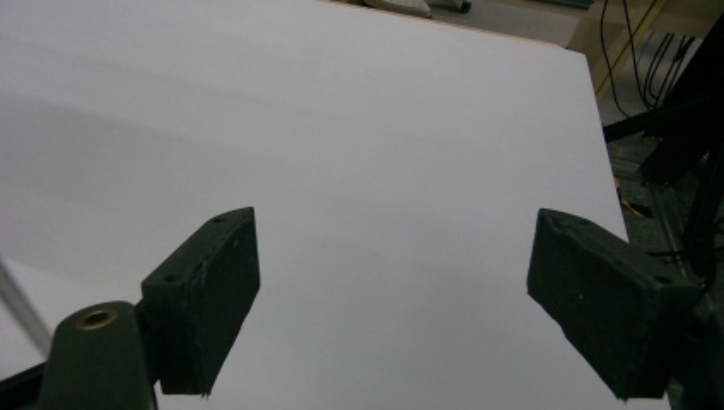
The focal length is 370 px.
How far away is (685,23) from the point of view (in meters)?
1.076

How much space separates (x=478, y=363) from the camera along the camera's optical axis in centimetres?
16.9

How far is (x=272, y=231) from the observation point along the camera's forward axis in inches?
8.31

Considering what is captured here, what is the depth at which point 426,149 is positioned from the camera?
0.880 ft

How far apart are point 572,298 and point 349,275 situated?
4.91 inches

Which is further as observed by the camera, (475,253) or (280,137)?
(280,137)

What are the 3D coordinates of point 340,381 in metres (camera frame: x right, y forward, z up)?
(-0.009, 0.160, -0.077)

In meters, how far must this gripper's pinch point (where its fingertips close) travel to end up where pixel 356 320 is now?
0.083

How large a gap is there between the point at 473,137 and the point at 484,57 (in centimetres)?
13.4

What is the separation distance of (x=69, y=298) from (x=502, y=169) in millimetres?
262

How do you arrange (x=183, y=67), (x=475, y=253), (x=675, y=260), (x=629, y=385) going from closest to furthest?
(x=629, y=385), (x=475, y=253), (x=183, y=67), (x=675, y=260)

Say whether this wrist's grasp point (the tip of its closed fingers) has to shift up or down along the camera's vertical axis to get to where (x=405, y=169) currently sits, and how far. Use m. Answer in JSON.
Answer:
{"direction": "up", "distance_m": 0.030}

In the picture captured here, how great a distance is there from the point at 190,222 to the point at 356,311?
0.353 feet

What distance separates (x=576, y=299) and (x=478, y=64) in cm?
32.4

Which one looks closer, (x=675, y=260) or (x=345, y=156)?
(x=345, y=156)

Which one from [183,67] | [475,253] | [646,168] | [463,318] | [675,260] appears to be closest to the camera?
[463,318]

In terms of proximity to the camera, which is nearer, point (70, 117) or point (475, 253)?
point (475, 253)

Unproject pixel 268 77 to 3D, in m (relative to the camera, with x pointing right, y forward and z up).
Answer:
(-0.079, 0.318, 0.109)

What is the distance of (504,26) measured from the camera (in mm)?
1796

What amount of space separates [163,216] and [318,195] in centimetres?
9.0

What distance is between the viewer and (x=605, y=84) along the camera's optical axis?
133.6 cm

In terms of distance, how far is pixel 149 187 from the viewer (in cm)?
22.7

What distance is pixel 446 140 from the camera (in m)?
0.276

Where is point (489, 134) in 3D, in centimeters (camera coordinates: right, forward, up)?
(9.8, 28.6, 5.4)

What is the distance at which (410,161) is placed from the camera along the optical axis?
25.9 centimetres

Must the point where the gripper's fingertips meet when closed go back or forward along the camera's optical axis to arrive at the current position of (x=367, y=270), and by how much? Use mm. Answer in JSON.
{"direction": "forward", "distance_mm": 86}

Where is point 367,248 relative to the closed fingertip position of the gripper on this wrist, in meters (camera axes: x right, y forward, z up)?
(-0.005, 0.095, -0.018)
